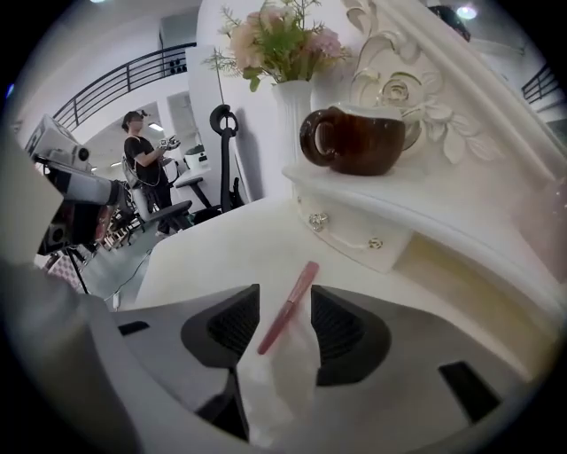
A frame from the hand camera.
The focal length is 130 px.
what's the real distance the spot at (386, 276) to the spot at (221, 125)
[A] 16.7 cm
[B] 97.8 cm
[C] 54.2 cm
[D] 30.1 cm
B

Checking: how far is the spot at (174, 284) from my camera right now?
[A] 14.8 cm
[B] 8.3 cm
A

What is the distance between the camera and the spot at (301, 285)?
[A] 6.0 cm
[B] 2.7 cm
[C] 13.1 cm
C

How far is the spot at (221, 125) from me, looking through this camera?
[A] 65.8 cm
[B] 32.6 cm
A

7 cm — is the spot at (386, 276) closer than that to the camera?
[A] Yes
[B] No
B

Estimate depth: the spot at (334, 225).
[A] 29.8 cm
[B] 14.8 cm
[C] 21.0 cm
B

What's the depth of the spot at (303, 215) in this frame?
[A] 20.4 cm
[B] 9.8 cm
[C] 42.4 cm
[D] 4.7 cm
A

What's the depth of the spot at (373, 199) in this frame?
[A] 9.2 cm
[B] 4.7 cm
A

